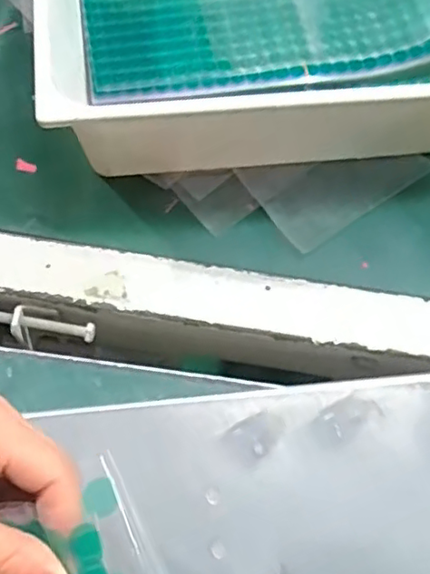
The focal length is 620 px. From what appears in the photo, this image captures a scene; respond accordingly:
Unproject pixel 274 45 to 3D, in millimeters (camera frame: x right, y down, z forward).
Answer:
(51, -209, 533)

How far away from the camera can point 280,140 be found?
456 mm

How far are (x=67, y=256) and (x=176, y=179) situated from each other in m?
0.108

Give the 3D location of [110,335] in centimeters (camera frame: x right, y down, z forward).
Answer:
(-8.0, 3.7, 47.3)

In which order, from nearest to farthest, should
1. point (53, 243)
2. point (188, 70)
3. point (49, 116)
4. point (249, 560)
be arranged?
point (249, 560), point (49, 116), point (53, 243), point (188, 70)

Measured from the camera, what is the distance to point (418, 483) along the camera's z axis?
0.314 meters

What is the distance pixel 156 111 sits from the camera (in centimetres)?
38.3

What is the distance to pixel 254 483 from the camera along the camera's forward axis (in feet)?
1.007

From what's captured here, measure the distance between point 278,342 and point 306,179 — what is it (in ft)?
0.457

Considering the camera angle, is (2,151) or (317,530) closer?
(317,530)

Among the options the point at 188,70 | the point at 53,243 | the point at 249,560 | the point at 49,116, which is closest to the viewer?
the point at 249,560

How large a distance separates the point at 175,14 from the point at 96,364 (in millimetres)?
309

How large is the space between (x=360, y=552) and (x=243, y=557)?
0.056 metres

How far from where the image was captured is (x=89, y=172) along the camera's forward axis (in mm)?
488

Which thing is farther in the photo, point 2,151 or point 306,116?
point 2,151

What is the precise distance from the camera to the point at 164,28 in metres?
0.527

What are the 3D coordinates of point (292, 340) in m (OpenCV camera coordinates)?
(0.056, 0.039, 0.459)

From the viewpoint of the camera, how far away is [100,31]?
0.523m

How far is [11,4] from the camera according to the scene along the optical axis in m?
0.530

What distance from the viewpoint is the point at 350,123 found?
43.7cm

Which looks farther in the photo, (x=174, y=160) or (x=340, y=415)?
(x=174, y=160)

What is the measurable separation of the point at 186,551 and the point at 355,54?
1.400 feet

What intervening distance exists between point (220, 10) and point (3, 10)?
0.193m
